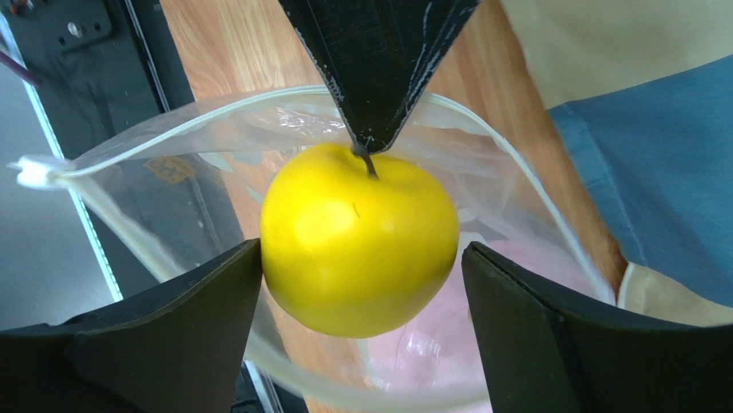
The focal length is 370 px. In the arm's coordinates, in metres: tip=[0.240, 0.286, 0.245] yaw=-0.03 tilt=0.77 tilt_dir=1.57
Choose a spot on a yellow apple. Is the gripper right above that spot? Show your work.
Yellow apple: at (359, 236)
Where the gripper would land: (360, 247)
Offset right in the image ≈ 0.001 m
Offset up in the image ≈ 0.010 m
Image right, in the arm's axes = (cos(yaw), sin(yaw)) = (cos(-0.03), sin(-0.03)) = (1.000, -0.030)
Image up, in the arm's axes = (-sin(yaw), cos(yaw)) = (0.030, 1.000)
Move = offset right * image right + offset up * image up = 0.001 * (1.000, -0.030) + 0.010 * (0.030, 1.000) = (0.001, 0.010) m
Target = tip + move = (0.240, 0.286) + (0.001, 0.010) = (0.241, 0.296) m
Distance to move = sqrt(0.001^2 + 0.010^2) = 0.010 m
Lined up (within 0.02 m)? 0.010 < 0.02, so yes
